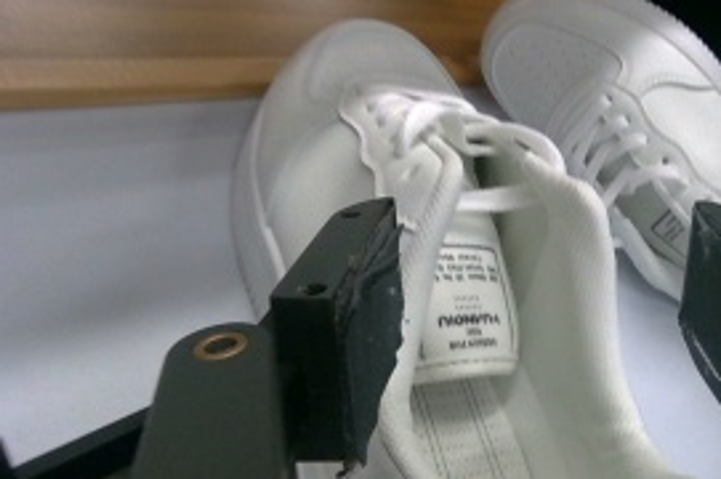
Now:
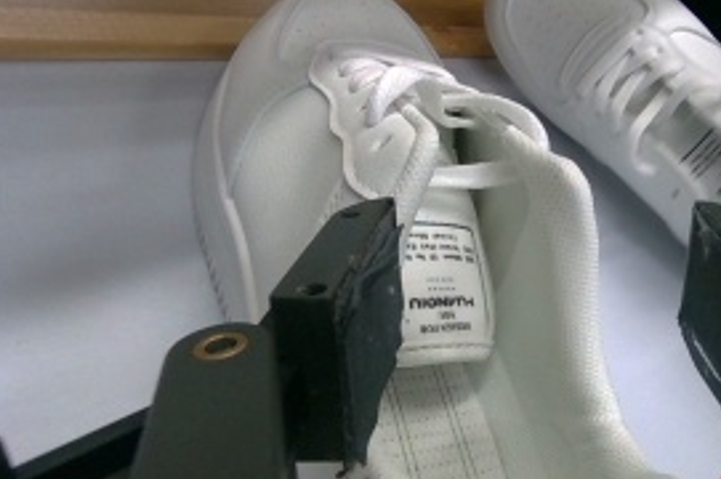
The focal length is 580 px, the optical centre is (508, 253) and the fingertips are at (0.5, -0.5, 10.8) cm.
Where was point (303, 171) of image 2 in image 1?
[337, 200]
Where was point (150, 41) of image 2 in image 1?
[188, 83]
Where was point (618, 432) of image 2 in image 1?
[640, 439]
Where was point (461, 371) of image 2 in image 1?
[488, 385]
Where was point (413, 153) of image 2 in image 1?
[440, 180]
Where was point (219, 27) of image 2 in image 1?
[251, 68]
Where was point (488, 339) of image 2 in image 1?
[513, 354]
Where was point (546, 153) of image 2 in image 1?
[562, 175]
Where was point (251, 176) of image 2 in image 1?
[288, 206]
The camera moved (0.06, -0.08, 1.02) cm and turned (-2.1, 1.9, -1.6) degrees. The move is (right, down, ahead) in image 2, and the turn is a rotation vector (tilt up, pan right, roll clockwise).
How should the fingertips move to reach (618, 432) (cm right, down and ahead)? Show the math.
Match in image 1: (640, 439)
Lens distortion: small
Without the rotation = (640, 439) rotated by (2.1, -1.9, 1.6) degrees = (614, 418)
Disparity in y = 418 − 432 = -14 px
Pixels from centre = 418 − 253 = 165 px
Depth = (focal length × move down − pixels from centre × move ahead) / disparity = (580 × (-0.08) − 165 × 1.02) / (-14) = (-46.4 − 168.3) / (-14) = -214.7 / (-14) = 15.3 cm
Right of the camera = (x − centre x) × depth / focal length = (618 − 508) × 15.3 / 580 = 2.9 cm
Down from the camera = (y − centre y) × depth / focal length = (432 − 253) × 15.3 / 580 = 4.7 cm
Offset = (right, down, depth) − fingertips = (2.9, 4.7, 15.3) − (0.5, -0.5, 10.8) = (2.4, 5.2, 4.5) cm
Would closing now pinch that exact spot? no
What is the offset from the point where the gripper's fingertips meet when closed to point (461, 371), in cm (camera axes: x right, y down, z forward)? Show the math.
Match in image 1: (488, 385)
Lens distortion: small
Without the rotation = (488, 385) rotated by (2.1, -1.9, 1.6) degrees = (466, 362)
Disparity in y = 362 − 371 = -9 px, too small to triangulate
Depth by eye ≈ 19.5 cm
Right of the camera = (x − centre x) × depth / focal length = (461 − 508) × 19.5 / 580 = -1.6 cm
Down from the camera = (y − centre y) × depth / focal length = (371 − 253) × 19.5 / 580 = 4.0 cm
Offset = (right, down, depth) − fingertips = (-1.6, 4.0, 19.5) − (0.5, -0.5, 10.8) = (-2.1, 4.5, 8.7) cm
Would closing now pinch that exact spot? no
